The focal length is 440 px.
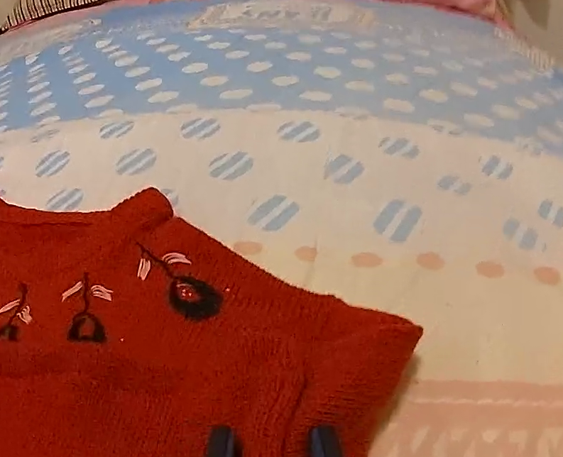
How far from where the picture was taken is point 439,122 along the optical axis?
0.343m

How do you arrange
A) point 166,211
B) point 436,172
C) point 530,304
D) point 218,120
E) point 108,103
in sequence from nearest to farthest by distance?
point 530,304 < point 166,211 < point 436,172 < point 218,120 < point 108,103

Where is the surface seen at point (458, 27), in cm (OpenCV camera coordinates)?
(33.6, -40.9, 74.0)

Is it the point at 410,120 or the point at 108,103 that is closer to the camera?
the point at 410,120

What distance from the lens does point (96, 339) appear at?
16.7 cm

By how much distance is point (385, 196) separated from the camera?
0.251m

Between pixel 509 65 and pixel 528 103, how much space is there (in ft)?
0.576

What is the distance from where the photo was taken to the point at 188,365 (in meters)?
0.158

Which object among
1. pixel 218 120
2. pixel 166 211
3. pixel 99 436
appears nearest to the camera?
pixel 99 436

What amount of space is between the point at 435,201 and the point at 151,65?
39.0 cm

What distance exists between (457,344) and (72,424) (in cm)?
15.8

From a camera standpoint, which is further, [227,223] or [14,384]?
[227,223]

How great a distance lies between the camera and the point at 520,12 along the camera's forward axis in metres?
1.321

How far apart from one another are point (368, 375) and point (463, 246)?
10.8cm

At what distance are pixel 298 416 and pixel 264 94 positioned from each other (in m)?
0.316

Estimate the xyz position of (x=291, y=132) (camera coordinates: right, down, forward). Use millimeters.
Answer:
(7, -70, 313)

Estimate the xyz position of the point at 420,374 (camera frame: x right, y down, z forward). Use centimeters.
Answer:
(5.6, 5.6, 16.0)

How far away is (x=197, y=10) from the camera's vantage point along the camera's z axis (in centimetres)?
79.2

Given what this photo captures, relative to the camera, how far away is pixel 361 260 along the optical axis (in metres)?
0.211

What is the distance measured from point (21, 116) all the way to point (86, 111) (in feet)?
0.321

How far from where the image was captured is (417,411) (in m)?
0.148

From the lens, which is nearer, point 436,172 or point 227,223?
point 227,223

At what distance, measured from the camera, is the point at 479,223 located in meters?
0.234
